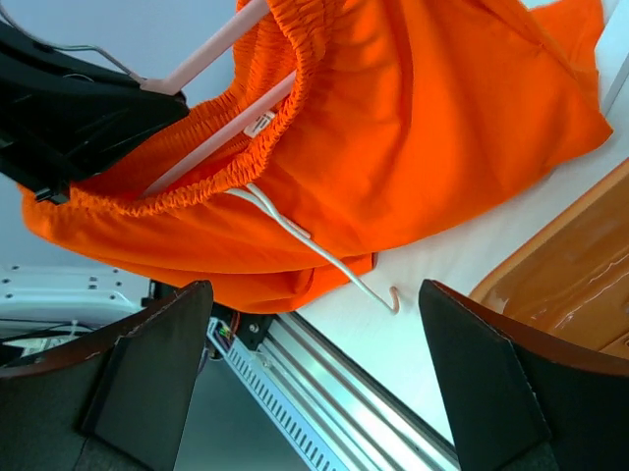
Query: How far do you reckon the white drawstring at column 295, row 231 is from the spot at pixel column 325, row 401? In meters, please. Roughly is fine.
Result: 0.25 m.
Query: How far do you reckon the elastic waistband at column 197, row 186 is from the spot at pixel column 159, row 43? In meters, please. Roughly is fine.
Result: 0.55 m.
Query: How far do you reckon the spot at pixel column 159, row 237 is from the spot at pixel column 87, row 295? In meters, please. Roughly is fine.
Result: 0.22 m.
